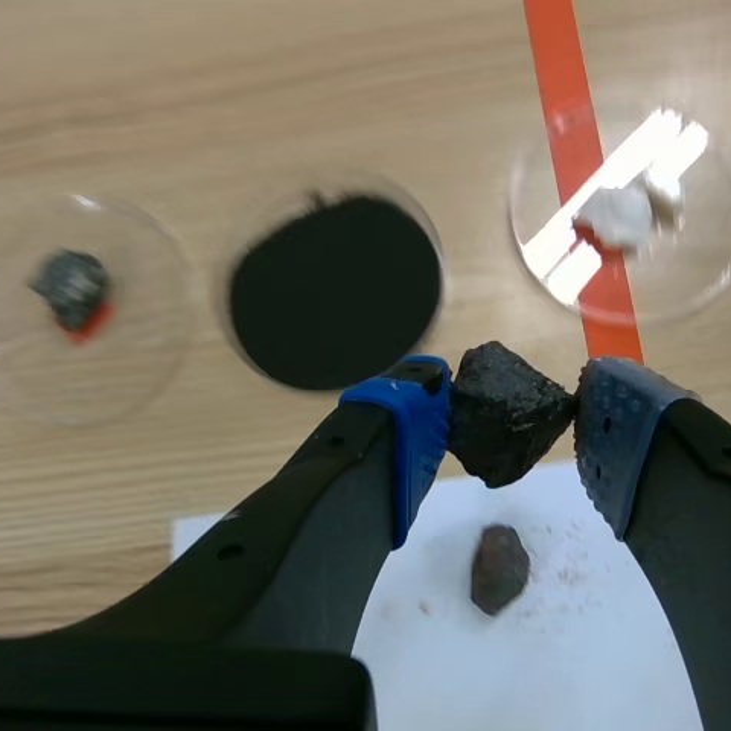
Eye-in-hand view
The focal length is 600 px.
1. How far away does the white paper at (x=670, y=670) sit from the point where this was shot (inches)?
8.1 in.
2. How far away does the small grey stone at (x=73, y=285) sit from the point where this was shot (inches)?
8.6 in.
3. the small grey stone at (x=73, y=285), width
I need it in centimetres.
2.4 cm.
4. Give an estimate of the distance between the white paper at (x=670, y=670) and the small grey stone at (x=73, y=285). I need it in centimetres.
25.4 cm.
